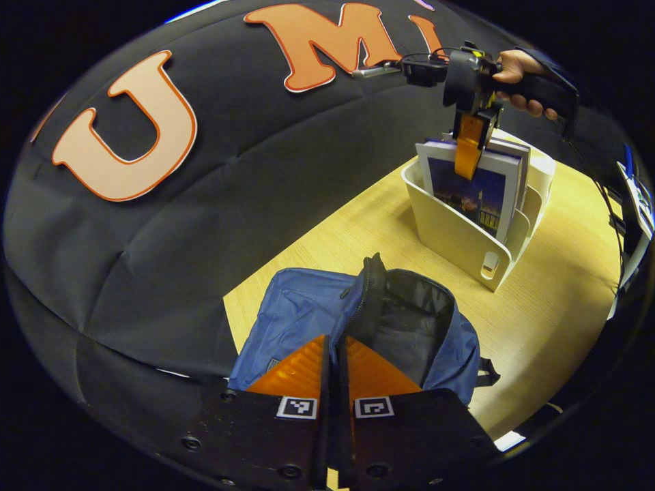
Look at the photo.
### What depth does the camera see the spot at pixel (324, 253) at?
From the viewpoint of this photo, the spot at pixel (324, 253) is 56.8 centimetres away.

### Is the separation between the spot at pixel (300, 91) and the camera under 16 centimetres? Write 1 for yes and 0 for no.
0

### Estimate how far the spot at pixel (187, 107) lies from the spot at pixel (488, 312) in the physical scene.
The spot at pixel (187, 107) lies at a distance from the spot at pixel (488, 312) of about 67.1 centimetres.

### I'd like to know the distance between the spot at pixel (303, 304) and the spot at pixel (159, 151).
The spot at pixel (159, 151) lies at a distance from the spot at pixel (303, 304) of about 42.9 centimetres.

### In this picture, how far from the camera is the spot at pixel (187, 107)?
Measured from the camera, the spot at pixel (187, 107) is 24.1 centimetres away.

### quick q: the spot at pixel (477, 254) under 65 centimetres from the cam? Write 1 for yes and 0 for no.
1

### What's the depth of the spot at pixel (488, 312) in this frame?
The spot at pixel (488, 312) sits 29.7 centimetres from the camera.

